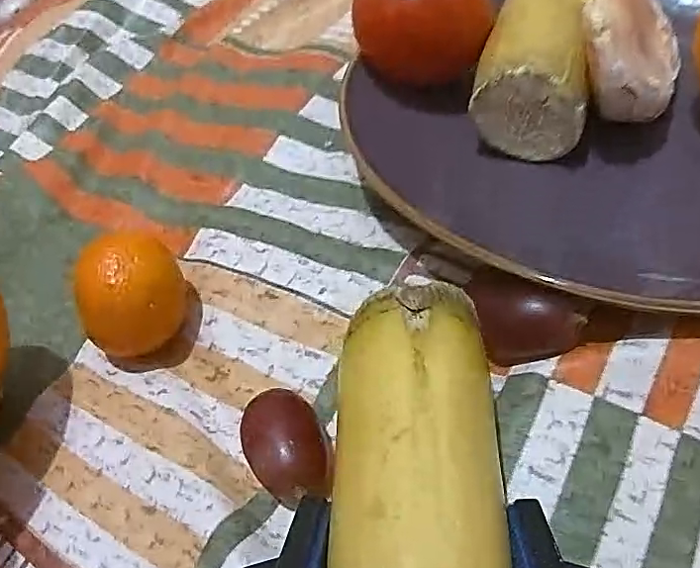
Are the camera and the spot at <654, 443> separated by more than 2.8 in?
Yes.
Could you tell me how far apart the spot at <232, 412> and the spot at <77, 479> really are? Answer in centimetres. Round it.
5
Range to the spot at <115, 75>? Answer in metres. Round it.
0.29
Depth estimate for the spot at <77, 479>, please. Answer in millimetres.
150
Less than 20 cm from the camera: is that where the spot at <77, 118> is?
No.
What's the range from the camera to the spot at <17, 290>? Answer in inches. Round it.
8
